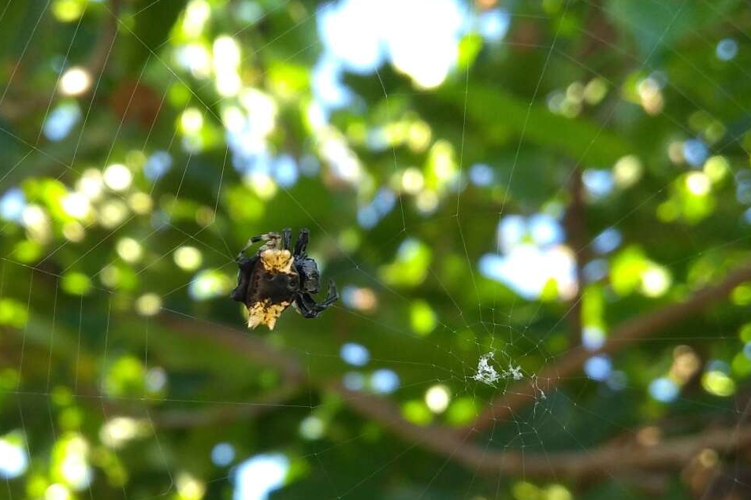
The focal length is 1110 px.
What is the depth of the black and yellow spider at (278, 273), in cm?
42.9
